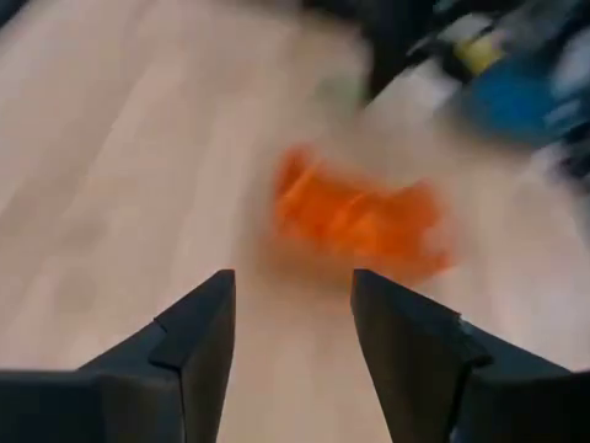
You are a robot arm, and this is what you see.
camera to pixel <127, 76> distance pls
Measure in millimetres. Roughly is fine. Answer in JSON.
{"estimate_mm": 407}
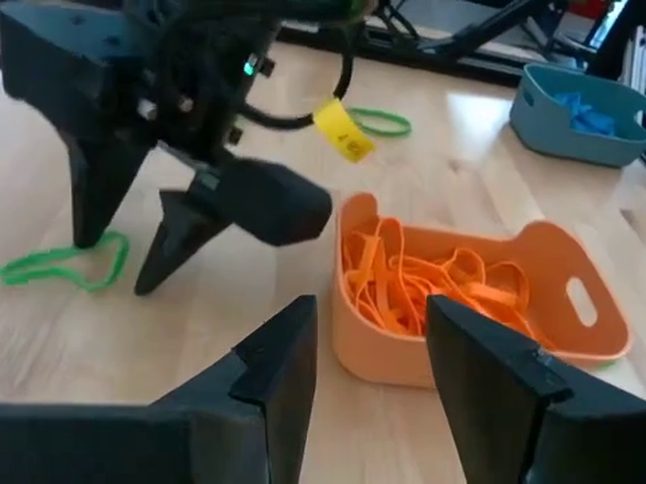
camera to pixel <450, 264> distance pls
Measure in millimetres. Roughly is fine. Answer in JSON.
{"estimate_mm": 271}
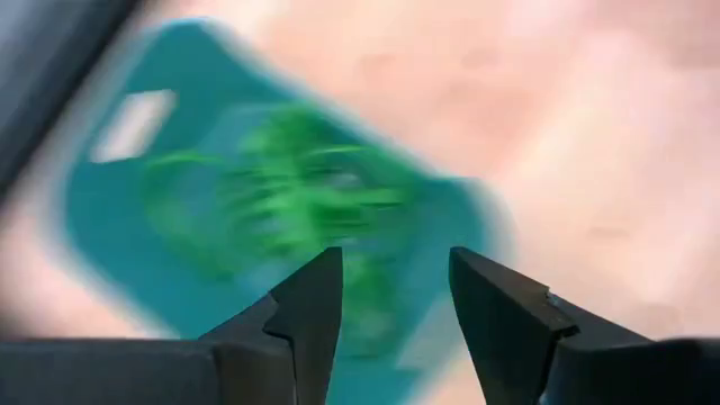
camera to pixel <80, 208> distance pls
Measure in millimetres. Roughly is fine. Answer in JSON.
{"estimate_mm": 138}
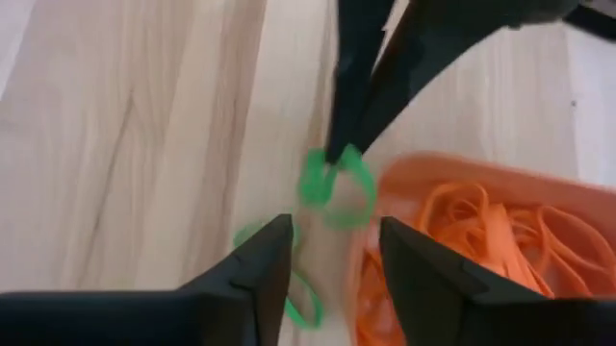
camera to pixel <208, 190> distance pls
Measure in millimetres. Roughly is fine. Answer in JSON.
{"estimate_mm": 183}
